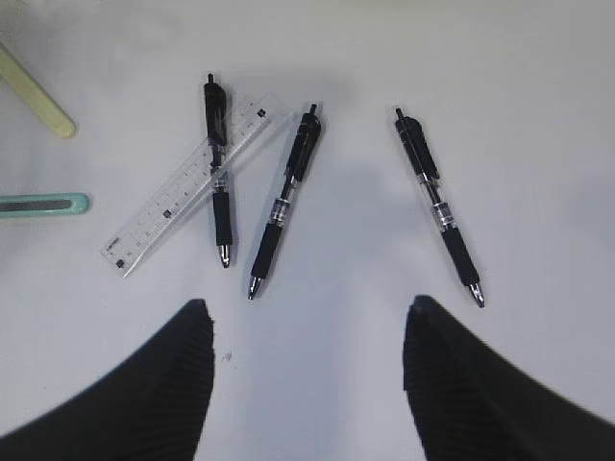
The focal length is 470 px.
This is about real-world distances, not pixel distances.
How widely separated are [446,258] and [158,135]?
231 mm

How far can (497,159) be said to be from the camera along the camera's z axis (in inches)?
12.96

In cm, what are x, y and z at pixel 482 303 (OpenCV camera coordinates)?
(11.3, 5.9, 30.9)

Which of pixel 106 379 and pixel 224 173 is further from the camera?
pixel 224 173

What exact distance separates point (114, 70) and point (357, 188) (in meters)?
0.21

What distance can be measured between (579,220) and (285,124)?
21.3 centimetres

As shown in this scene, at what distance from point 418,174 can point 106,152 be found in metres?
0.23

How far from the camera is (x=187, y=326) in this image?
3.91 inches

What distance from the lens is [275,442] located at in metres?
0.31

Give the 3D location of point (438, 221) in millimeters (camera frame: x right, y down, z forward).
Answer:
(88, 6, 322)

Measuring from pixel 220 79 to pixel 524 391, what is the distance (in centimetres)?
33.2

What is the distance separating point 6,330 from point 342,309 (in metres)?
0.25

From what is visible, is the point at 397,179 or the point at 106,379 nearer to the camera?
the point at 106,379

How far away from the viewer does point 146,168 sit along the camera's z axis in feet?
1.17

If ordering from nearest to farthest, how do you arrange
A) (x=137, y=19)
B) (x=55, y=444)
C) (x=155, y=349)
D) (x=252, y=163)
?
(x=55, y=444) → (x=155, y=349) → (x=252, y=163) → (x=137, y=19)

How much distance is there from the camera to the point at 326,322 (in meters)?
0.32

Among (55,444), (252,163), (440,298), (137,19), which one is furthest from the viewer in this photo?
(137,19)

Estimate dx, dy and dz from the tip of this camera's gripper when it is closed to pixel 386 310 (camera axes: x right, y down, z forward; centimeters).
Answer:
(5.4, 4.1, 19.9)

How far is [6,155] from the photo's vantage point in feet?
1.22

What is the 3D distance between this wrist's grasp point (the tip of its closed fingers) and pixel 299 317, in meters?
0.21

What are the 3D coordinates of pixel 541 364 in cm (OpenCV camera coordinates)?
(14.8, 9.7, 30.4)

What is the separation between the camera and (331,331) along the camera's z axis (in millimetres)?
321

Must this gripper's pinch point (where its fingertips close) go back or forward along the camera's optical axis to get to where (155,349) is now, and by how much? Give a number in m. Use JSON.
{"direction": "back", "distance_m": 0.030}

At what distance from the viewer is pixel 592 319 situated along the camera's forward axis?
0.30 metres

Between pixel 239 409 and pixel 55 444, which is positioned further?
pixel 239 409

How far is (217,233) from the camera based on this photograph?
1.092ft

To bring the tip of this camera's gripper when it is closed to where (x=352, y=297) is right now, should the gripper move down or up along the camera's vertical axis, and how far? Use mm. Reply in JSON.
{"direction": "down", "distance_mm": 33}
